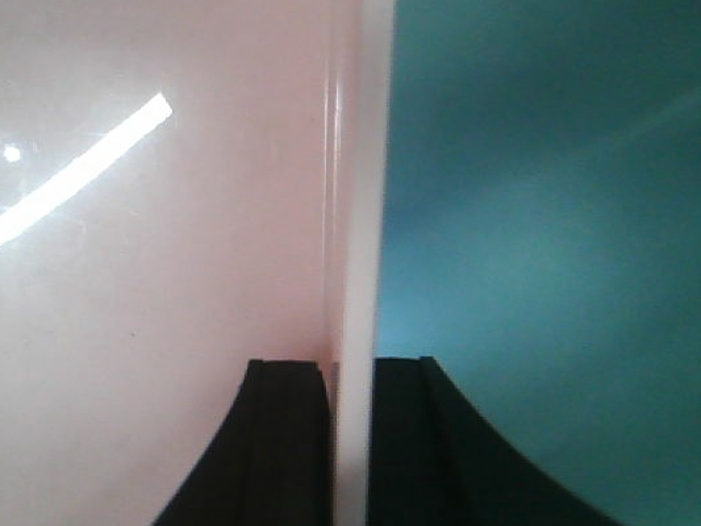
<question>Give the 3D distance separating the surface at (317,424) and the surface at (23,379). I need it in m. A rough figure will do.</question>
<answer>About 0.11 meters</answer>
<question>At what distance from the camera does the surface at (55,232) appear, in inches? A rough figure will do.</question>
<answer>About 6 inches</answer>
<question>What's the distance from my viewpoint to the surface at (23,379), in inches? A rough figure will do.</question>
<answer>About 6 inches</answer>
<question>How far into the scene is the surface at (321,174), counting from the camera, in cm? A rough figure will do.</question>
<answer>About 16 centimeters</answer>
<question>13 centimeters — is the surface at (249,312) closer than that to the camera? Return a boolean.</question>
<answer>False</answer>
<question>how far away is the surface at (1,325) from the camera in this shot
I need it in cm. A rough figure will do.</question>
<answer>About 16 centimeters</answer>
